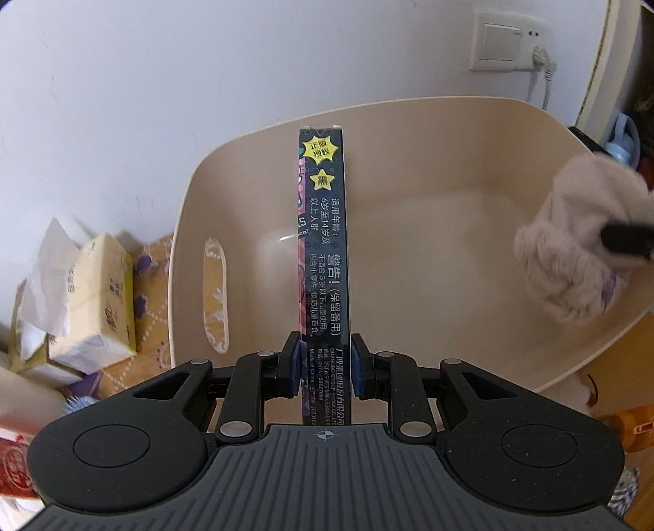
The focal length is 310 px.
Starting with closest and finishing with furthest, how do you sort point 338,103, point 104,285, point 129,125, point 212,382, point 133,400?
point 133,400
point 212,382
point 129,125
point 104,285
point 338,103

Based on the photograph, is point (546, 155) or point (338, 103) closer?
point (546, 155)

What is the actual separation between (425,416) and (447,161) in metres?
0.242

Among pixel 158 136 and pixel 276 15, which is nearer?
pixel 276 15

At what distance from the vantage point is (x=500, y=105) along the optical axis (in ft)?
0.657

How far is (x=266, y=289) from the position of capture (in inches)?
10.33

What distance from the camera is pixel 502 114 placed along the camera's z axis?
207 millimetres

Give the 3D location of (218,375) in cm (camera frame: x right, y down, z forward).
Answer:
(-3.5, 3.5, 9.1)

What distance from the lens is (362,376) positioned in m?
0.099

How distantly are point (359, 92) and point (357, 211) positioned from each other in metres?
0.129

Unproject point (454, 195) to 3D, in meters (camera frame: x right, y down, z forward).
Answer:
(0.128, -0.072, 0.281)

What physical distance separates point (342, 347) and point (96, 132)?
0.272 meters

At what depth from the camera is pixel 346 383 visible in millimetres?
130

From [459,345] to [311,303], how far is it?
0.481 ft

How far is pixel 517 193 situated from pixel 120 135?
37.9cm

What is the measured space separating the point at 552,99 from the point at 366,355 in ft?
1.886

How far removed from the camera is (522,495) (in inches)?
1.36

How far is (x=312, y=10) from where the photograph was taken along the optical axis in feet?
0.628

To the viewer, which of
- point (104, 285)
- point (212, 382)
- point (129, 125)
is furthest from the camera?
point (104, 285)

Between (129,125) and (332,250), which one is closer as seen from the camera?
(332,250)

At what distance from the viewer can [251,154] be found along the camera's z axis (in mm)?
211

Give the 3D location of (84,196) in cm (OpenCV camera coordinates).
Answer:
(-24.8, -7.4, 23.5)

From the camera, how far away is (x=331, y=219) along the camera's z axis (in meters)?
0.139
